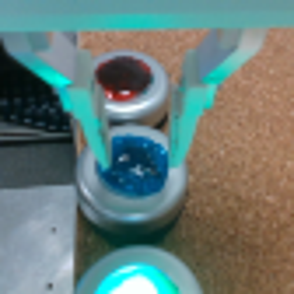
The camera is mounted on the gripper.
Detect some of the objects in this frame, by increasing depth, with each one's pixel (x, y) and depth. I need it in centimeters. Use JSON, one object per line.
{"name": "glowing cyan button", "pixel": [138, 166], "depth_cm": 20.8}
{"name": "glowing cyan button", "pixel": [124, 78], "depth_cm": 25.4}
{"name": "silver metal plate", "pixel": [36, 225], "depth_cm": 70.7}
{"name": "black keyboard", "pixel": [26, 103], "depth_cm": 193.4}

